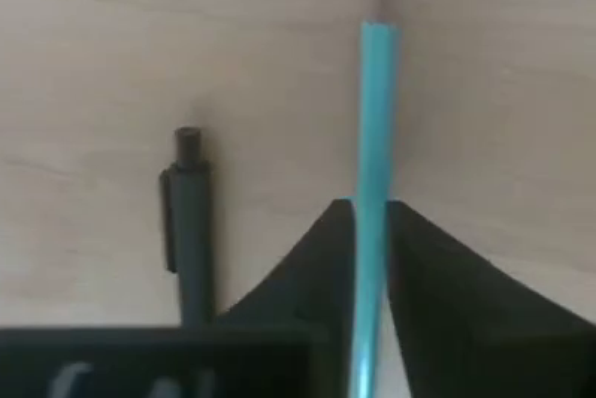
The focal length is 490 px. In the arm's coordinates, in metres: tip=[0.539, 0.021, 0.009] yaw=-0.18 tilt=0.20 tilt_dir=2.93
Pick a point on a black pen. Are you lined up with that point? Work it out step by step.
Black pen: at (187, 217)
Where the gripper would land: (383, 201)
Offset right in the image: about -0.049 m
Offset up in the image: about -0.005 m
Image right, in the arm's axes = (cos(yaw), sin(yaw)) = (cos(-0.18), sin(-0.18)) = (0.984, -0.179)
Image up, in the arm's axes = (-sin(yaw), cos(yaw)) = (0.179, 0.984)
Move = offset right * image right + offset up * image up = -0.049 * (0.984, -0.179) + (-0.005) * (0.179, 0.984) = (-0.049, 0.004) m
Target = tip + move = (0.539, 0.021) + (-0.049, 0.004) = (0.490, 0.025) m
Distance to move = sqrt((-0.049)^2 + 0.004^2) = 0.049 m
Lined up (within 0.02 m)? 0.049 >= 0.02, so no
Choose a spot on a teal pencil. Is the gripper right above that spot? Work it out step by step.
Teal pencil: at (375, 98)
Where the gripper would land: (383, 201)
Offset right in the image: about -0.003 m
Offset up in the image: about 0.026 m
Image right, in the arm's axes = (cos(yaw), sin(yaw)) = (cos(-0.18), sin(-0.18)) = (0.984, -0.179)
Image up, in the arm's axes = (-sin(yaw), cos(yaw)) = (0.179, 0.984)
Move = offset right * image right + offset up * image up = -0.003 * (0.984, -0.179) + 0.026 * (0.179, 0.984) = (0.002, 0.026) m
Target = tip + move = (0.539, 0.021) + (0.002, 0.026) = (0.541, 0.047) m
Distance to move = sqrt(0.002^2 + 0.026^2) = 0.026 m
Lined up (within 0.02 m)? 0.026 >= 0.02, so no
